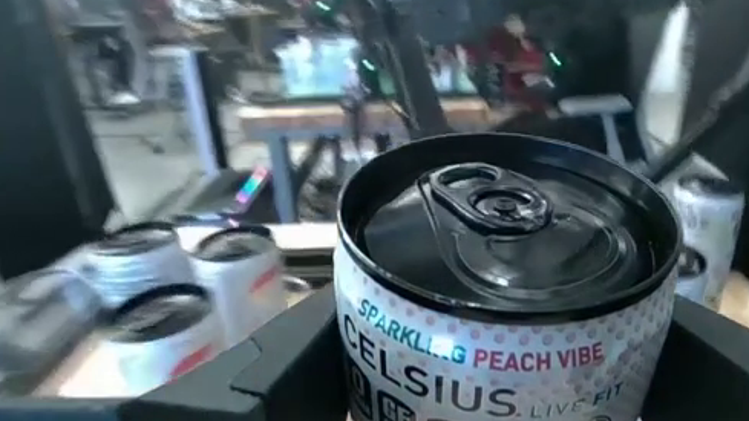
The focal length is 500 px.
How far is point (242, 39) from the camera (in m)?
3.672
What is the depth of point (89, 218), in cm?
259.4
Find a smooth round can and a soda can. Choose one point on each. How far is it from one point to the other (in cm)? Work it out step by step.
Smooth round can: pixel (138, 257), depth: about 32.8 cm
Soda can: pixel (238, 265), depth: about 32.3 cm
Difference in the image plane: about 6.9 cm
Depth difference = 32.8 - 32.3 = 0.5 cm
Total distance = sqrt(difference in the image plane^2 + depth difference^2) = sqrt(6.9^2 + 0.5^2) = 6.9 cm
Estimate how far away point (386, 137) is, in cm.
157.9
